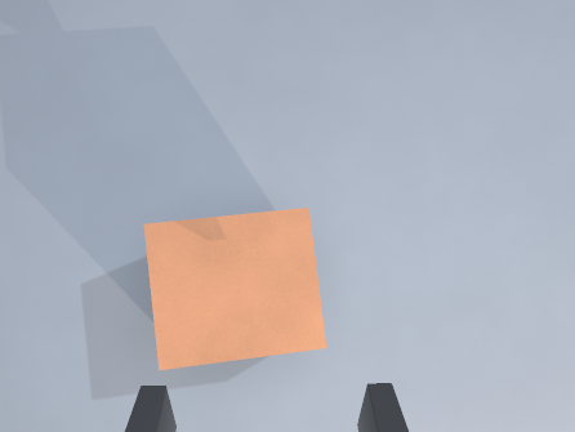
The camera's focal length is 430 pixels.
The Euclidean distance from the gripper fingertips to the block at (x=233, y=288) is 6.2 centimetres.
The lateral move that lines the hand up with the spot at pixel (x=351, y=124) is 5.3 centimetres to the right.
In this image, the depth of the spot at pixel (x=351, y=124) is roughly 26.8 centimetres.
For the fingers to line up with the spot at pixel (x=177, y=328), the hand should shift 3.8 centimetres to the left.
